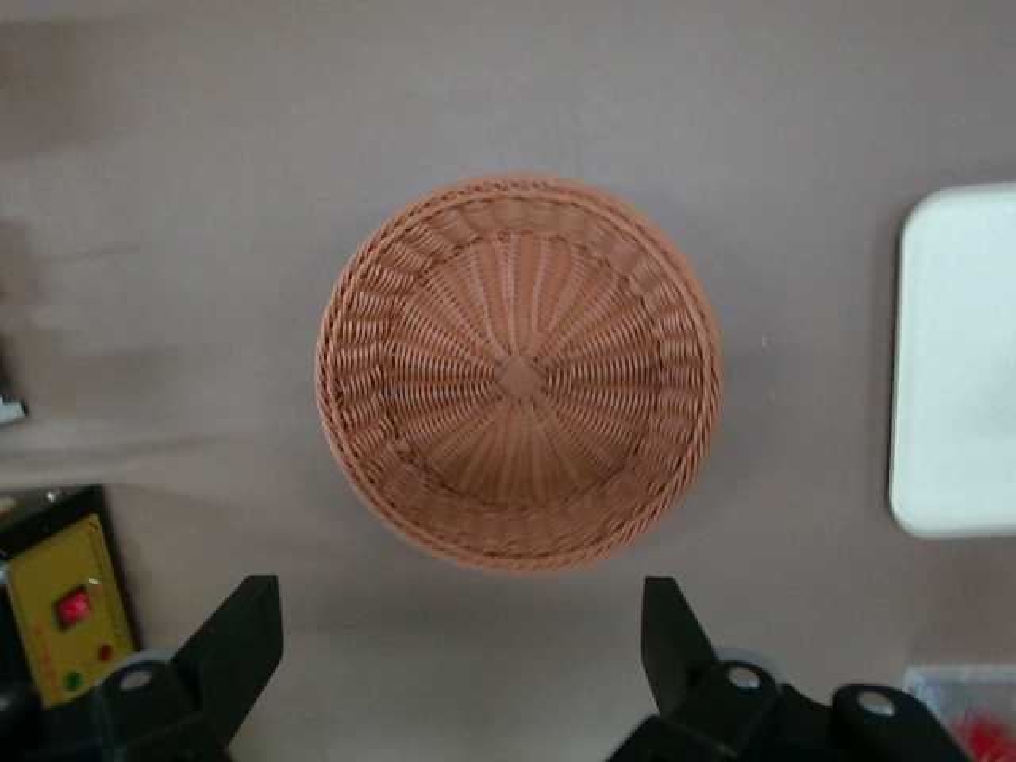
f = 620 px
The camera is 490 mm above the table.
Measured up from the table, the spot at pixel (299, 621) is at 0 mm.
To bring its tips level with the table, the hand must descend 342 mm.
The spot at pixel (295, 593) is 0 mm above the table.
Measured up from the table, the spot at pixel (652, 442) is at 27 mm.
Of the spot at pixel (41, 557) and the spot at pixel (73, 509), the spot at pixel (73, 509) is lower.
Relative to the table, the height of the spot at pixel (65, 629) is 77 mm.
